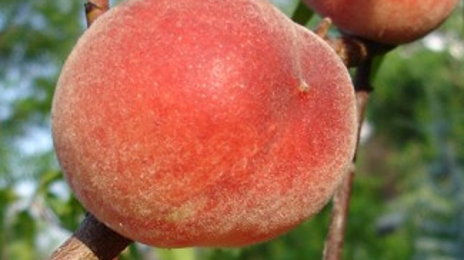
What distance separates the ripe peach at (203,117) from the camera?
A: 353 mm
B: 577 mm
A
